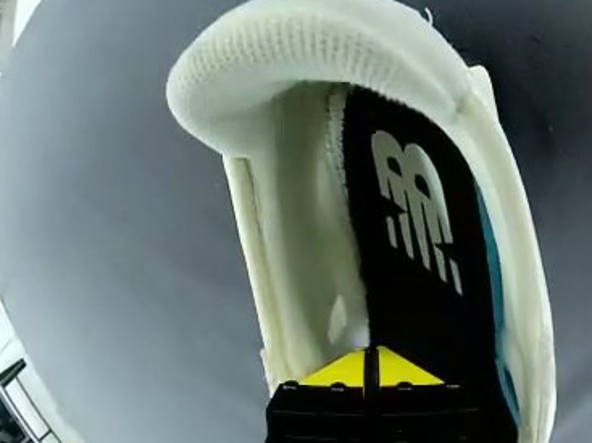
1. Estimate depth: the flat black insole at pixel (x=416, y=261). Roughly is fine. Don't use digits.
One hundred nine millimetres.
2. Work out how far the spot at pixel (x=121, y=406) is from the camera's viewpoint. Roughly is fine. Don't use digits.
Three hundred thirty-five millimetres.
3. Would the spot at pixel (x=194, y=438) be farther from the viewpoint than the spot at pixel (x=234, y=293)? Answer yes or no.
Yes.
4. Is the spot at pixel (x=147, y=342) nearer than 100 millimetres to the camera or not? Answer yes or no.
No.
5. Can you tell me which is farther away, the spot at pixel (x=173, y=139) or the spot at pixel (x=555, y=229)?
The spot at pixel (x=173, y=139).
